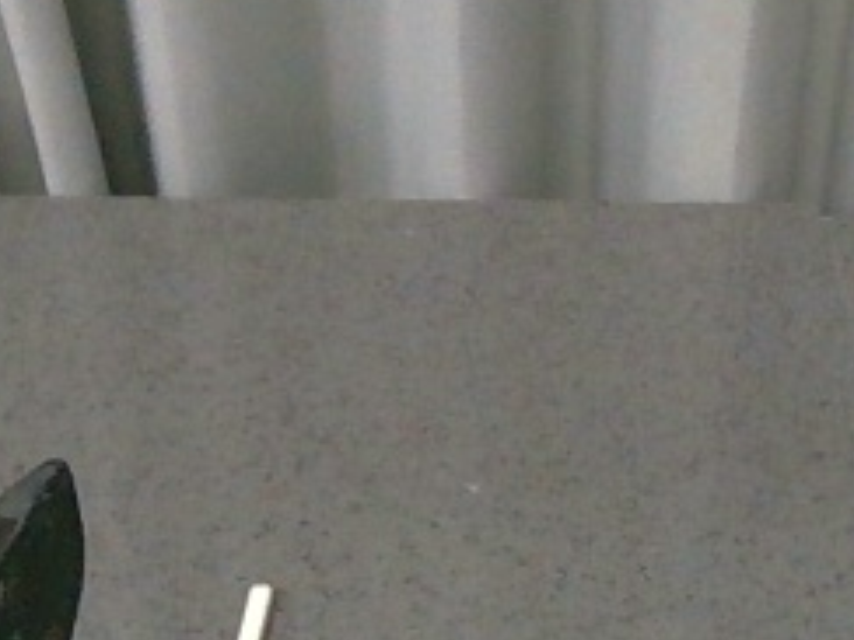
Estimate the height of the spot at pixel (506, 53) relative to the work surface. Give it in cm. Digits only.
6.7
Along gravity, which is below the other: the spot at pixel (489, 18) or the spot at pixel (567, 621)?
spot at pixel (567, 621)
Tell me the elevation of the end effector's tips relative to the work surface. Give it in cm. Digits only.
28.9
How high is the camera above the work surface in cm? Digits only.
35.9
